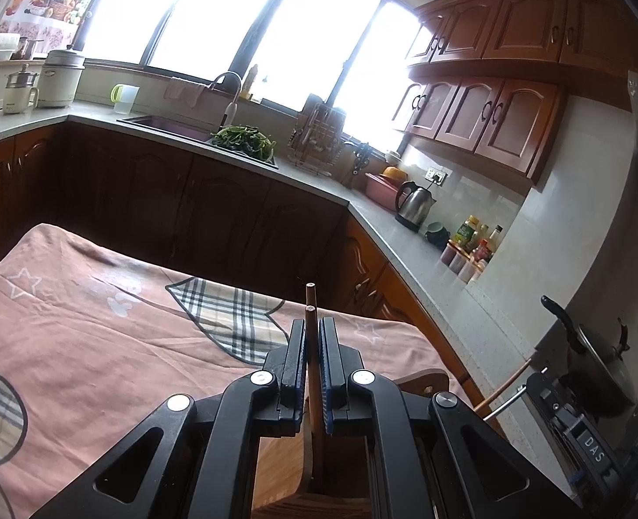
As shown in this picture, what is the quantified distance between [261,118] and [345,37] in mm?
891

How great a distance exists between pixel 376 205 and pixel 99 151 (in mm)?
1464

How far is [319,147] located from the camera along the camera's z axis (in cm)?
142.6

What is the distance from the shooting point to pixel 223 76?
116.5 centimetres

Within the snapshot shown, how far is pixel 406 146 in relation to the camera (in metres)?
1.88

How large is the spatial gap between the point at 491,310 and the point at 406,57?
1.60 m

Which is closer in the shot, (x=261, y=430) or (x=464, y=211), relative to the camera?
(x=261, y=430)

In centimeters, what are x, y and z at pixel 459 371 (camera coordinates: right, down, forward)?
(31.0, 24.4, 49.9)

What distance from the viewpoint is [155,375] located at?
0.23 metres

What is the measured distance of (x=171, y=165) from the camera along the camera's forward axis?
0.96m

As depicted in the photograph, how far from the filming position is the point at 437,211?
4.679 feet

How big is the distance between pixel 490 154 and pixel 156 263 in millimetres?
1572

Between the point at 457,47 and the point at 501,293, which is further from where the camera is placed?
the point at 457,47

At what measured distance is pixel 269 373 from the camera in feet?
0.26

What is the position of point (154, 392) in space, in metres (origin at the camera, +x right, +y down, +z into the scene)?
(-0.167, 0.137, 0.215)

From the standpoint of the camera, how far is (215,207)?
1.11 m

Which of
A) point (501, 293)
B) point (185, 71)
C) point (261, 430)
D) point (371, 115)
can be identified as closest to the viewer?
point (261, 430)
